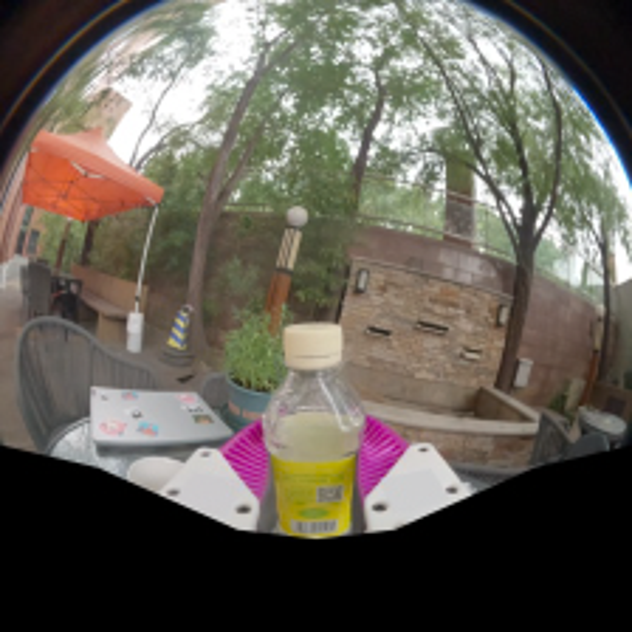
is the surface at (246, 337) behind the surface at (179, 362) depth-wise
(yes/no) -> No.
For this image, determine the depth of the green potted plant at (255, 356). -> That's 0.53 m.
What distance separates the surface at (407, 258) from the camera? -> The depth is 3.11 m.
Give me the depth of the surface at (506, 297). -> Around 3.00 m.
What's the distance from my viewpoint to the surface at (334, 286)? -> Estimated at 2.90 m.
